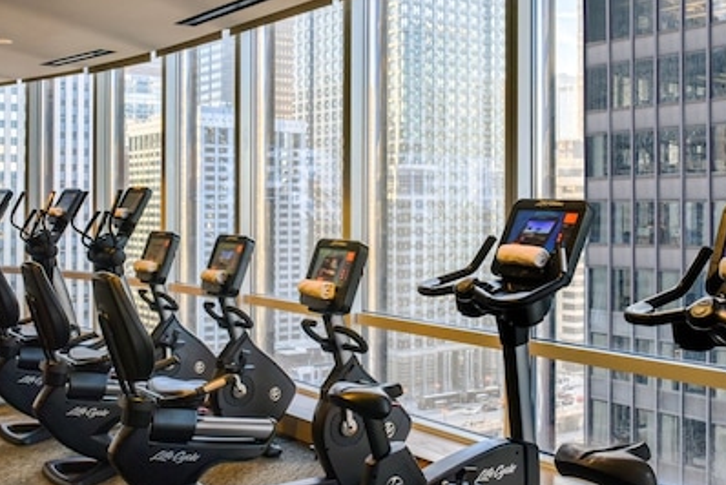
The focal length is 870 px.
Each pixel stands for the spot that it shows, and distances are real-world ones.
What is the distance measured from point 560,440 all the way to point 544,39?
6.74 ft

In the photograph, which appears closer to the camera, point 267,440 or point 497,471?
point 497,471

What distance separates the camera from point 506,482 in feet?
10.9

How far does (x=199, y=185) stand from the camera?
748cm

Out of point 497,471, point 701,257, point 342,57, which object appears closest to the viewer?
point 701,257

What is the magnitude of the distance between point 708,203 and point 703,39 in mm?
712

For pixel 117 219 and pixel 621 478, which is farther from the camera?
pixel 117 219

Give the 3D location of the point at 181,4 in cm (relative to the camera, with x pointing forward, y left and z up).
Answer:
(571, 121, 159)

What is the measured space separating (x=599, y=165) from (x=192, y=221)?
14.1 ft

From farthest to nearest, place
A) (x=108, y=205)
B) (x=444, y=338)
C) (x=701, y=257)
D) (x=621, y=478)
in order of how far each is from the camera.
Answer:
(x=108, y=205) → (x=444, y=338) → (x=701, y=257) → (x=621, y=478)

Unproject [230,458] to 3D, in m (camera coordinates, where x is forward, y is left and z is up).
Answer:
(3.83, 0.58, -0.94)

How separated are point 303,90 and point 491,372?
2.64 metres

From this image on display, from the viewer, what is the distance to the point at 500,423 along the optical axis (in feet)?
15.4

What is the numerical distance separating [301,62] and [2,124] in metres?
5.02

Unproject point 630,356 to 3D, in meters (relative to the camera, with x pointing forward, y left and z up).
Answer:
(3.80, -1.15, -0.49)

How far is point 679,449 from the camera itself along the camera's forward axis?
3.89 m

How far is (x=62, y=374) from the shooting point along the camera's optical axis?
14.6 feet

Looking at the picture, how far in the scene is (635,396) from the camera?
158 inches

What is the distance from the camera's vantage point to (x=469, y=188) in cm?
497

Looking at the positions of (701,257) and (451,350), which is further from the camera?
(451,350)

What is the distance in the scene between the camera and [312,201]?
6314mm

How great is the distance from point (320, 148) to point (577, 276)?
250 cm

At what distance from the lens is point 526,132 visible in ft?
14.6
